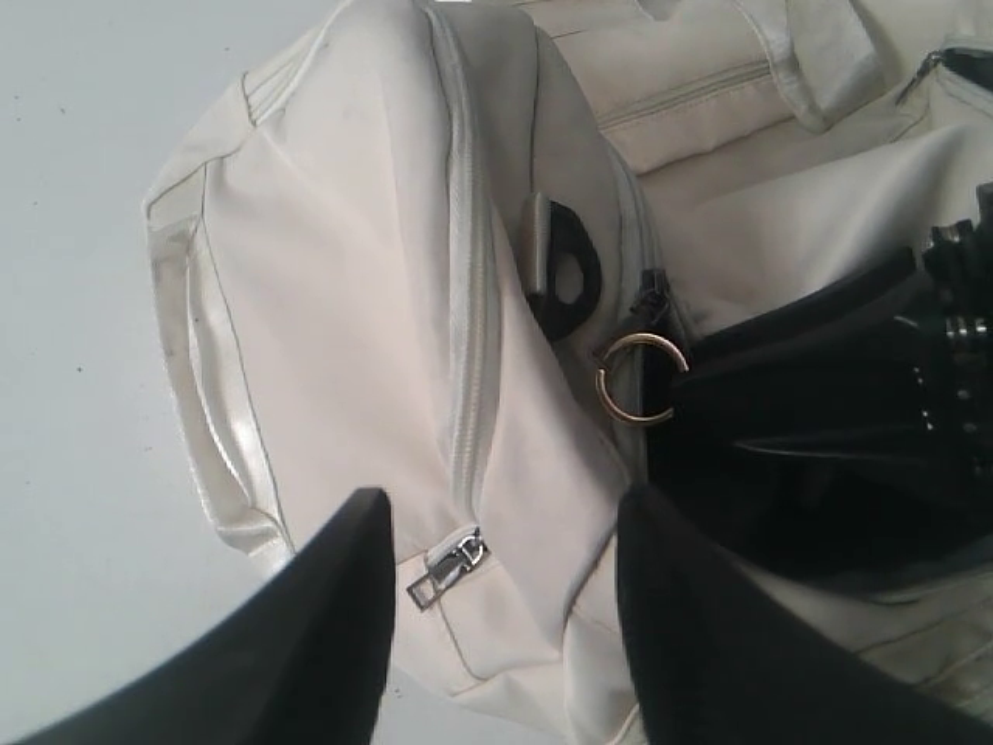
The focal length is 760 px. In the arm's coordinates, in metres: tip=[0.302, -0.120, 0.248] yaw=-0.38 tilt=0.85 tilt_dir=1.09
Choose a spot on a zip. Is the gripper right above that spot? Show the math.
Zip: pixel (722, 81)
Going straight down, the gripper lands at: (434, 658)
Error right in the picture: about 0.149 m
Error up in the picture: about 0.304 m
Picture right, in the arm's axes = (cos(yaw), sin(yaw)) = (cos(-0.38), sin(-0.38)) = (0.929, -0.371)
Picture up, in the arm's axes = (-sin(yaw), cos(yaw)) = (0.371, 0.929)
Move = error right * picture right + error up * picture up = 0.149 * (0.929, -0.371) + 0.304 * (0.371, 0.929) = (0.251, 0.227) m
Goal = tip + move = (0.302, -0.120) + (0.251, 0.227) = (0.553, 0.107) m
Distance to move = sqrt(0.251^2 + 0.227^2) = 0.338 m
Lined up (within 0.02 m)? 0.338 >= 0.02, so no
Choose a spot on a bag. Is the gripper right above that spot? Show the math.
Bag: pixel (360, 218)
Going straight down, the gripper lands at: (434, 658)
Error right in the picture: about -0.039 m
Error up in the picture: about 0.148 m
Picture right, in the arm's axes = (cos(yaw), sin(yaw)) = (cos(-0.38), sin(-0.38)) = (0.929, -0.371)
Picture up, in the arm's axes = (-sin(yaw), cos(yaw)) = (0.371, 0.929)
Move = error right * picture right + error up * picture up = -0.039 * (0.929, -0.371) + 0.148 * (0.371, 0.929) = (0.019, 0.152) m
Goal = tip + move = (0.302, -0.120) + (0.019, 0.152) = (0.321, 0.032) m
Distance to move = sqrt(0.019^2 + 0.152^2) = 0.153 m
Lined up (within 0.02 m)? 0.153 >= 0.02, so no
